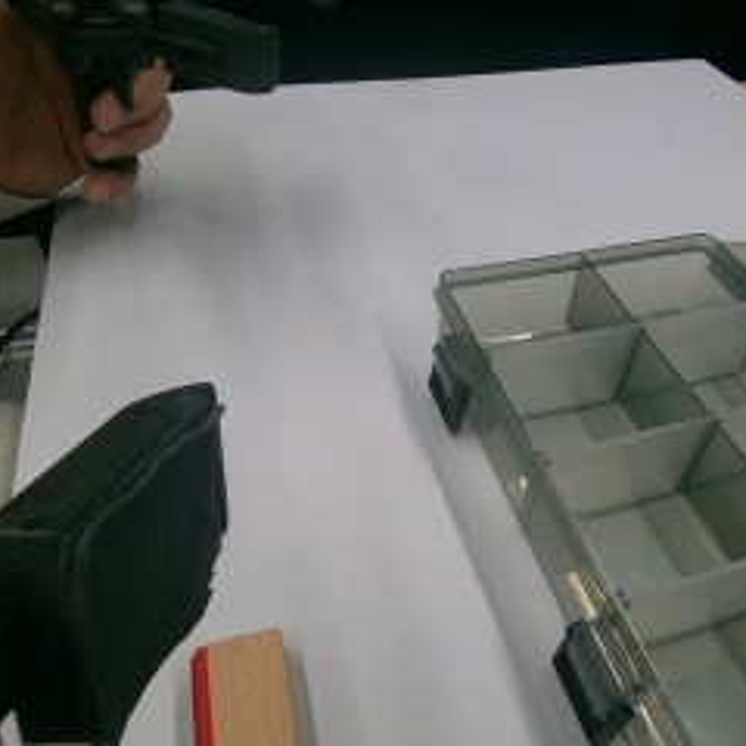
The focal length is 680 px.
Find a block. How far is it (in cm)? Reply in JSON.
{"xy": [244, 691], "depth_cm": 17.5}
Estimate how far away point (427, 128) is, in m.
0.450
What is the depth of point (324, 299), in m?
0.316
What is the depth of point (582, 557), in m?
0.185
